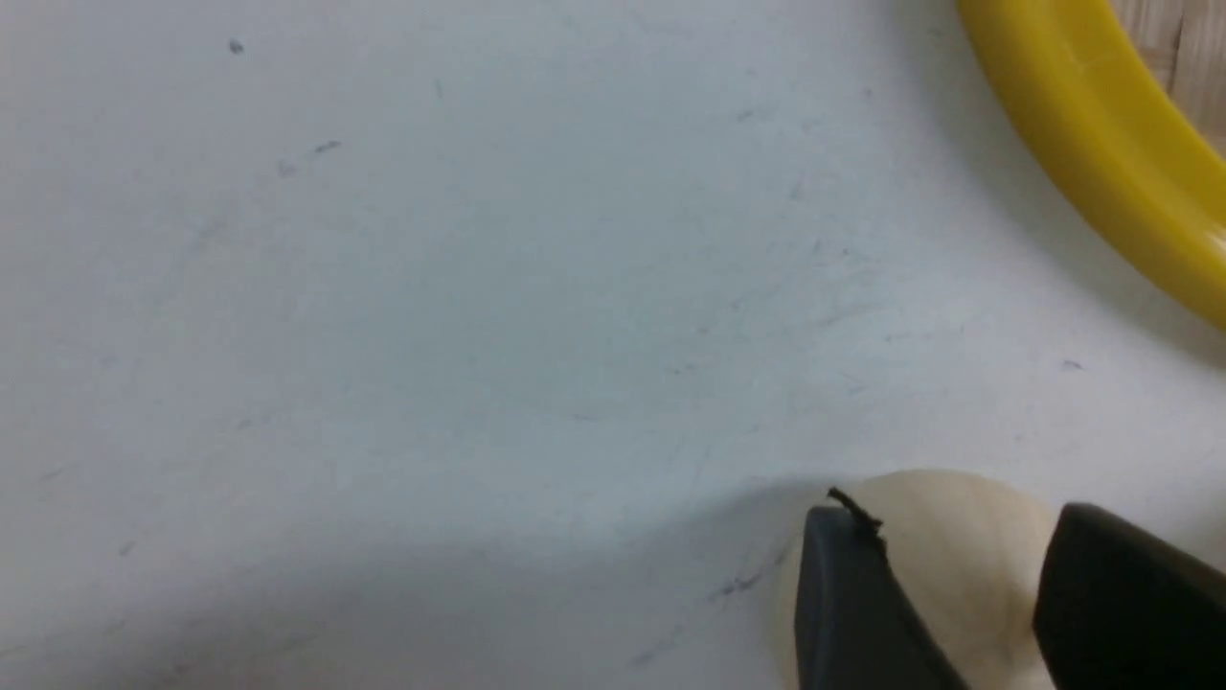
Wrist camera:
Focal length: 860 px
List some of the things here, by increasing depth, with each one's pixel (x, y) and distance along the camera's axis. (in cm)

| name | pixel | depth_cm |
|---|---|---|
| beige round object | [967, 551] | 13.4 |
| yellow round tray | [1069, 78] | 14.4 |

